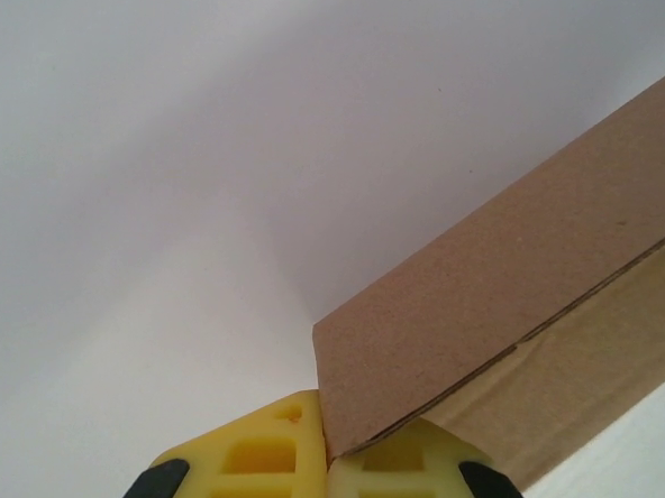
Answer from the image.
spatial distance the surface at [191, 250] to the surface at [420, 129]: 12.0 cm
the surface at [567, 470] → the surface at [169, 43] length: 27.2 cm
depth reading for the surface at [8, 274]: 20.1 cm
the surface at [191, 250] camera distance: 20.3 cm
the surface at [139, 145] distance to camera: 20.2 cm
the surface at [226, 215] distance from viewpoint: 20.3 cm
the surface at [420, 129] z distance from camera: 20.4 cm
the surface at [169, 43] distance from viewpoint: 20.1 cm
